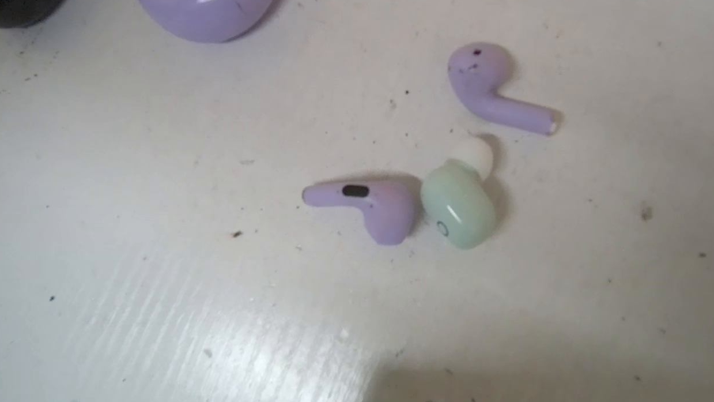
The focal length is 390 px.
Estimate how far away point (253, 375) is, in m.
0.113
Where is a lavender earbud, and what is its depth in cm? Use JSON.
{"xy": [480, 68], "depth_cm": 9.9}
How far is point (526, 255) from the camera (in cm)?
10.4
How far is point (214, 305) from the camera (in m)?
0.117
